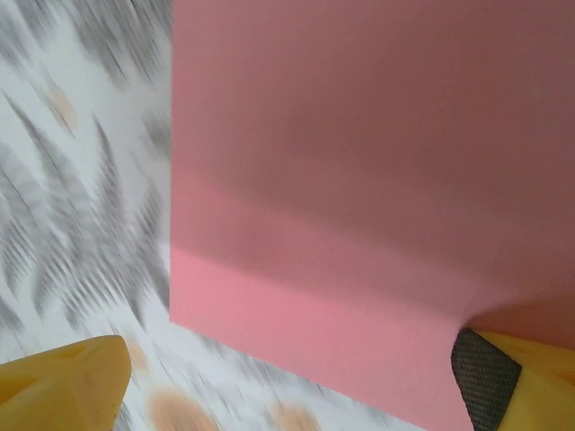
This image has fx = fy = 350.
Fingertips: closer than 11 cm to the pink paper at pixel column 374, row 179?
yes
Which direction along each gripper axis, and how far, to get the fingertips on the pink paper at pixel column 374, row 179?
right by 2.0 cm, then up by 4.3 cm, then forward by 1.3 cm
